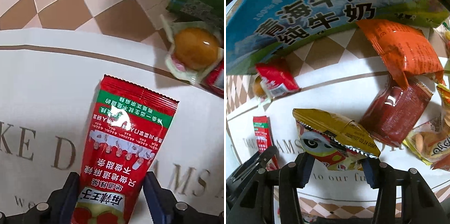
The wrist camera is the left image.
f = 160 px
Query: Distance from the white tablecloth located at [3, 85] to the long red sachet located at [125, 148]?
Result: 0.116 m
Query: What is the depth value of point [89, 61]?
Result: 0.122 m
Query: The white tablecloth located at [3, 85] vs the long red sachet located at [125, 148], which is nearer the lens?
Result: The long red sachet
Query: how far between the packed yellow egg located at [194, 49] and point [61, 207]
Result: 0.140 m
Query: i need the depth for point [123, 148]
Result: 0.098 m
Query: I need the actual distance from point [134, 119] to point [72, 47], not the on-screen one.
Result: 0.077 m
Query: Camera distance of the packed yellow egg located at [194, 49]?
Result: 0.110 m
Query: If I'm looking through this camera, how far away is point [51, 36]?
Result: 0.122 m
